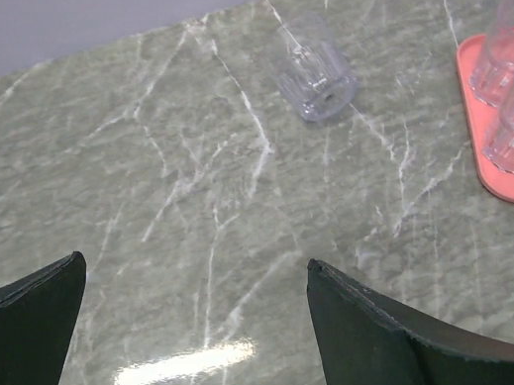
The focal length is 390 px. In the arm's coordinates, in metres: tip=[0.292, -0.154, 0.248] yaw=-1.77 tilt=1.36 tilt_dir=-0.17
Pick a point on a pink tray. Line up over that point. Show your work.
Pink tray: at (510, 187)
Where the gripper would land: (242, 355)
Error right in the picture ≈ 0.269 m
Error up in the picture ≈ 0.150 m
Picture right, in the arm's axes = (cos(yaw), sin(yaw)) = (cos(-1.77), sin(-1.77)) = (-0.198, -0.980)
Picture up, in the arm's axes = (-sin(yaw), cos(yaw)) = (0.980, -0.198)
Move = error right * picture right + error up * picture up = 0.269 * (-0.198, -0.980) + 0.150 * (0.980, -0.198) = (0.094, -0.293) m
Goal = tip + move = (0.292, -0.154) + (0.094, -0.293) = (0.386, -0.447) m
Length of the move = sqrt(0.094^2 + (-0.293)^2) = 0.308 m
Lined up before the move (within 0.02 m)? 0.308 >= 0.02, so no
